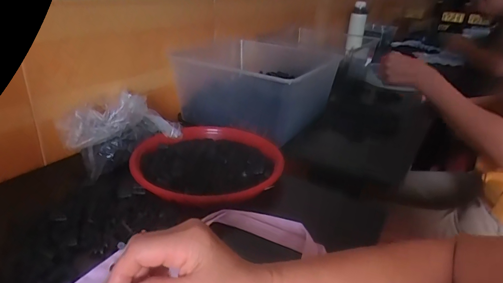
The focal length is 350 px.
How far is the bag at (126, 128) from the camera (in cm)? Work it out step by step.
Edges: (87, 170), (179, 123)
Actual span: about 17.2 cm
Span in pixels = sqrt((179 - 87)^2 + (170 - 123)^2) = 103 px
Distance = focal length * actual span / span in pixels = 350 * 17.2 / 103 = 58.4 cm
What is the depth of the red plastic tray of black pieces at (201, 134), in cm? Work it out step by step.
Edges: (129, 163), (285, 163)
Actual span: about 25.0 cm
Span in pixels = 285 - 129 = 156 px
Distance = focal length * actual span / span in pixels = 350 * 25.0 / 156 = 56.1 cm
